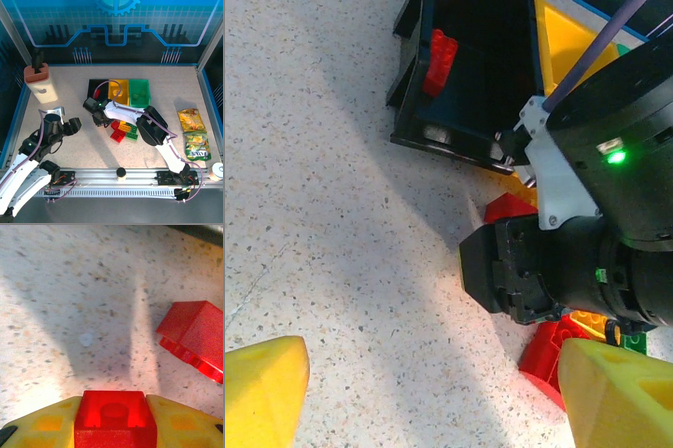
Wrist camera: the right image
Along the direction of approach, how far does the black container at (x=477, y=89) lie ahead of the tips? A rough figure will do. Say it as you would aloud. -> Thirty-five centimetres.
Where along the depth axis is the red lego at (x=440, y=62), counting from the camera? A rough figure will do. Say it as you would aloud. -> Thirty-five centimetres.
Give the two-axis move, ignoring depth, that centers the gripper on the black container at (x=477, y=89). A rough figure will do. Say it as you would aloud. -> Right by five centimetres, up by two centimetres.
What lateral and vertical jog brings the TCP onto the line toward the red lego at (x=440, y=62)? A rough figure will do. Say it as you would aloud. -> Right by one centimetre, up by five centimetres.
